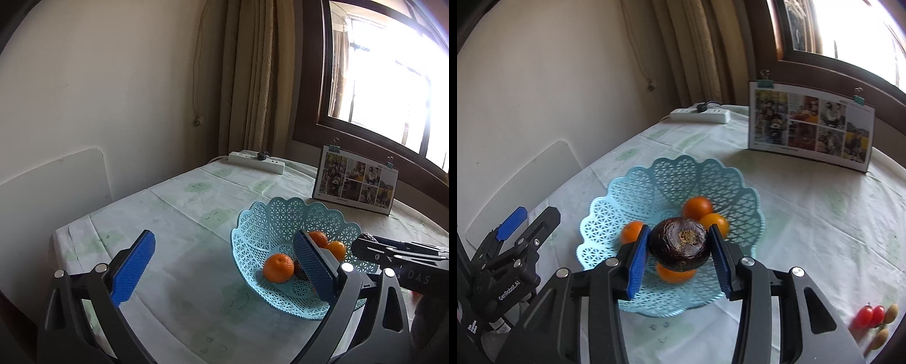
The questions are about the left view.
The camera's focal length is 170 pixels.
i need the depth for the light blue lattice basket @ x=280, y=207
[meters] Somewhere near 0.278 meters.
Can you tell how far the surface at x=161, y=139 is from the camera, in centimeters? Depth: 68.0 centimeters.
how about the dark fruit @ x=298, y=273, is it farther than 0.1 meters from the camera yes
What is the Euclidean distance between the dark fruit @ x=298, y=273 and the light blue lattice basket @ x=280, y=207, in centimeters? Looks like 12.1 centimeters.
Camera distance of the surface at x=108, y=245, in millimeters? 211 millimeters.
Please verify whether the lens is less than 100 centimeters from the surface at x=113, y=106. yes
